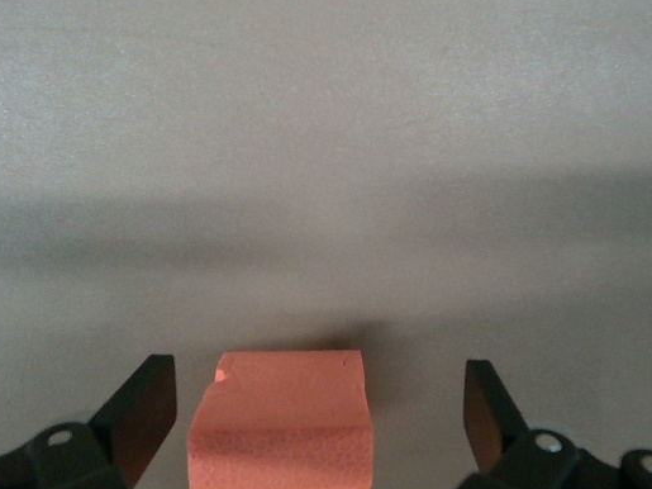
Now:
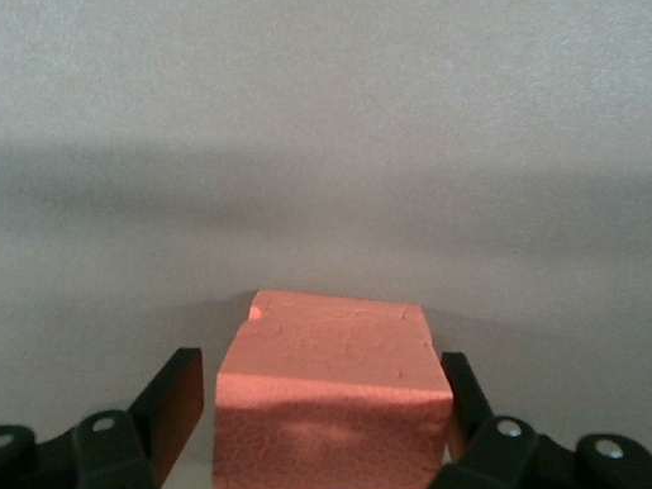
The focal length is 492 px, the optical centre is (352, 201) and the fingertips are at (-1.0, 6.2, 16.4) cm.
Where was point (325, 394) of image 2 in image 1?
[274, 437]
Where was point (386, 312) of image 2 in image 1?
[330, 360]
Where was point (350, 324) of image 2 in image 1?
[297, 375]
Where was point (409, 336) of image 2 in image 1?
[346, 380]
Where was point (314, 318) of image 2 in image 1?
[268, 373]
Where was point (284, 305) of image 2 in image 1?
[244, 365]
